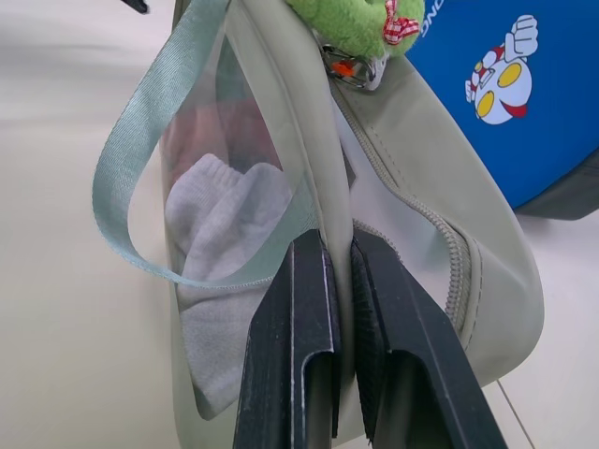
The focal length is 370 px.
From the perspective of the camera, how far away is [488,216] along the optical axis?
11.3cm

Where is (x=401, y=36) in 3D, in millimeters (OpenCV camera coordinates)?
(37, -64, 127)

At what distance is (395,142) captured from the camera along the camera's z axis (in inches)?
5.07

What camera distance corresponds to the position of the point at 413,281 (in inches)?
2.69

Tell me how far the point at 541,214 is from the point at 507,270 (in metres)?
0.314

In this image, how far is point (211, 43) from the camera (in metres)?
0.146

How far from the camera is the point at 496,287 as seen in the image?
0.294ft

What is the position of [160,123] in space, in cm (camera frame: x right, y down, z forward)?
(-5.6, -4.1, 15.3)

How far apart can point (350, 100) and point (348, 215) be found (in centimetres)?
8.0

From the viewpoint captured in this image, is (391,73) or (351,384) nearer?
(351,384)

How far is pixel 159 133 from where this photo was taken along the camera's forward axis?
0.155 m

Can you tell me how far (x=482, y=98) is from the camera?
39.5cm

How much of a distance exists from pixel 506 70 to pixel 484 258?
36.3cm

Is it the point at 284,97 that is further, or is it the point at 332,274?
the point at 284,97

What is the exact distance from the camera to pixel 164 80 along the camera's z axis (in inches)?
5.78

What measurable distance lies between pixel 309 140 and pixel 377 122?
5.4cm

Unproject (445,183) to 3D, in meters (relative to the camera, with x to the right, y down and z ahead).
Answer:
(0.050, -0.013, 0.121)

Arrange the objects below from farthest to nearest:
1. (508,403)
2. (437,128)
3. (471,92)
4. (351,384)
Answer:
(471,92), (508,403), (437,128), (351,384)

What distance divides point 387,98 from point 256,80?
5.1 centimetres

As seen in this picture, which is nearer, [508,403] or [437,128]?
[437,128]

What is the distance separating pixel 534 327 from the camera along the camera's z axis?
3.77 inches

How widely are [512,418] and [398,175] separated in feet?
0.718

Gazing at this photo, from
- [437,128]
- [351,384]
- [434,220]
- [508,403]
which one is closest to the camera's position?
[351,384]
